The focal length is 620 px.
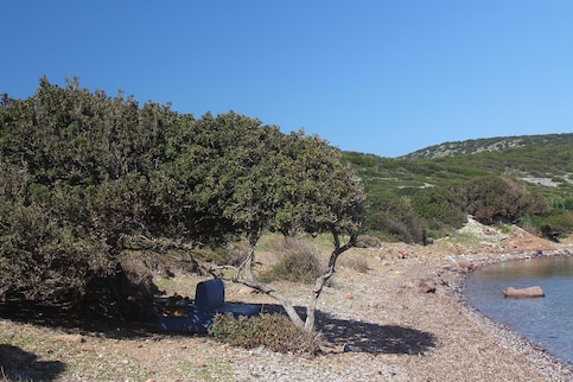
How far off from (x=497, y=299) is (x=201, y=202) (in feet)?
58.4

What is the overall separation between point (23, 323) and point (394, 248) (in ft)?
99.0

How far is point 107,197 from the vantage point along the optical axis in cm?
1145

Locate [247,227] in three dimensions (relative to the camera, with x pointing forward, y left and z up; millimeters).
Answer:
(12545, 792, -729)

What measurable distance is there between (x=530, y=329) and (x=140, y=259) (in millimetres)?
12203

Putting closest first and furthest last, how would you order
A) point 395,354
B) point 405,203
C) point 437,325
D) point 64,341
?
point 64,341, point 395,354, point 437,325, point 405,203

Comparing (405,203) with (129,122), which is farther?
(405,203)

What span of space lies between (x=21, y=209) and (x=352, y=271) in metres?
20.2

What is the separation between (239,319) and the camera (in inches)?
514

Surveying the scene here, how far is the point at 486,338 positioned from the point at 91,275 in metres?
10.8

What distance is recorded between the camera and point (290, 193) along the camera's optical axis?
464 inches

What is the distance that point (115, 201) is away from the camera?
11.4 m

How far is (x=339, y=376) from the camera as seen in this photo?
11.4 metres

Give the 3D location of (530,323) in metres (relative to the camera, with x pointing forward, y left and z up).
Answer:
(20.72, -7.99, -4.32)

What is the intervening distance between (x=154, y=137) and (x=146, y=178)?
94cm

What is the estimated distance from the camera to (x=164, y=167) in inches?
471

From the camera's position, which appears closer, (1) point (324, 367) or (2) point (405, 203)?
(1) point (324, 367)

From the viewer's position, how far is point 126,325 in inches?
550

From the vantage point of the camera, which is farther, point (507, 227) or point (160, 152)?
point (507, 227)

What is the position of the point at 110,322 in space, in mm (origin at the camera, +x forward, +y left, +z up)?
(14042, 3975, -2965)

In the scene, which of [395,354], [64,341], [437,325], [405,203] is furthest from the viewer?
[405,203]

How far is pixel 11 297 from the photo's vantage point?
1316cm

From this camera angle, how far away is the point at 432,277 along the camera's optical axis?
3076cm
